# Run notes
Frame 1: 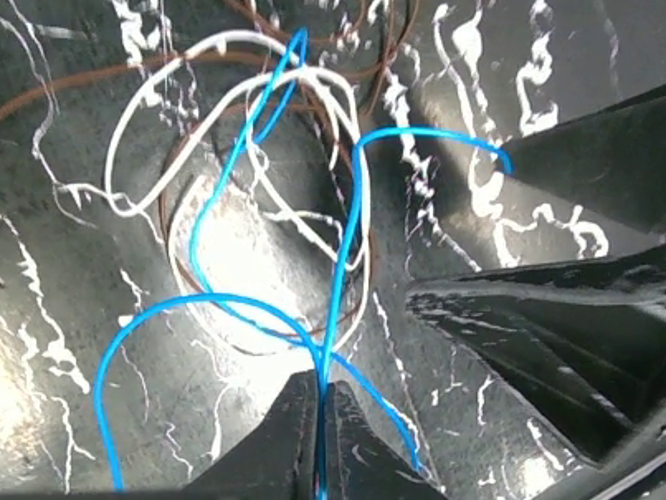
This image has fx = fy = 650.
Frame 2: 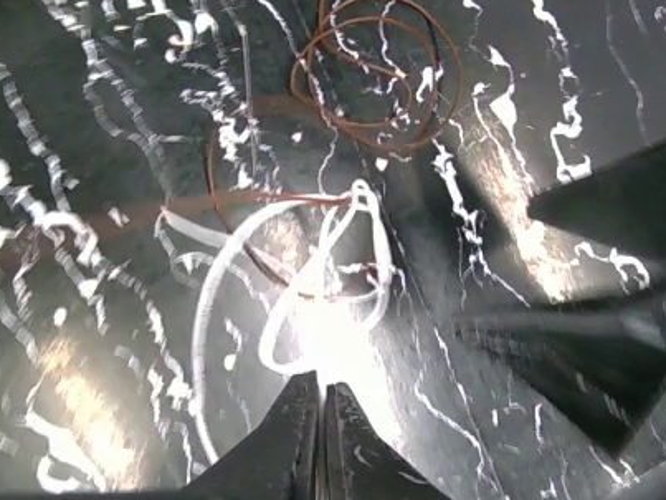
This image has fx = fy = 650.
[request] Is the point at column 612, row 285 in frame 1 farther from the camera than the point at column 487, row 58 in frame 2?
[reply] no
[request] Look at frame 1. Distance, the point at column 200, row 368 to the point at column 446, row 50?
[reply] around 19.3 cm
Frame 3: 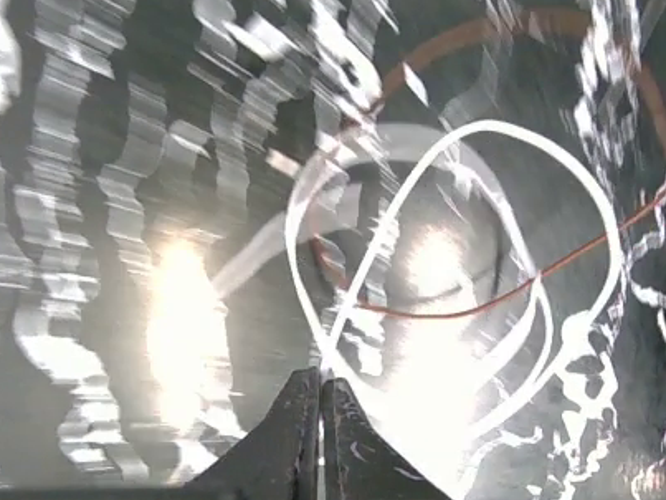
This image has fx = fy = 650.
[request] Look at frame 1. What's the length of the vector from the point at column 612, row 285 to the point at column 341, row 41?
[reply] around 19.0 cm
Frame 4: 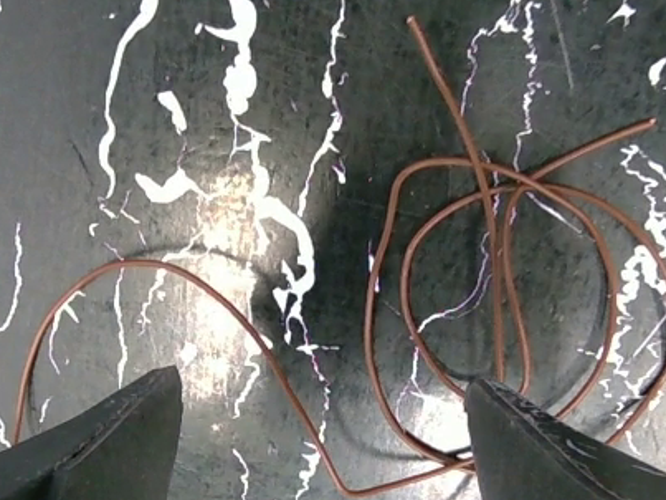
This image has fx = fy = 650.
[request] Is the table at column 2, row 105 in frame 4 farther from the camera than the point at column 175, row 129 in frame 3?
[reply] no
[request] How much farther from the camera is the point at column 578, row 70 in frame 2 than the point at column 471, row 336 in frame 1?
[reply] 18.4 cm
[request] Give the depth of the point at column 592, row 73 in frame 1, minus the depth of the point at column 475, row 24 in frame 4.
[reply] 18.8 cm
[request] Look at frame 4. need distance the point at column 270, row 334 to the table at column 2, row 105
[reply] around 9.8 cm
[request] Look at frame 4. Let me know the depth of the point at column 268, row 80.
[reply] around 17.2 cm
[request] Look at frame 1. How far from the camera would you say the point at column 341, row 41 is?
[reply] around 30.4 cm
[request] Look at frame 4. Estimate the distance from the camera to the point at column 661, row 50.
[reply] around 15.9 cm
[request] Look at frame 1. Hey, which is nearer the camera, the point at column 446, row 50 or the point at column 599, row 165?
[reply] the point at column 599, row 165
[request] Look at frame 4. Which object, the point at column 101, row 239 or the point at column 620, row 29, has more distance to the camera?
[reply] the point at column 101, row 239
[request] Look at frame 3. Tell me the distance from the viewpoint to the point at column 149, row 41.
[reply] around 26.1 cm
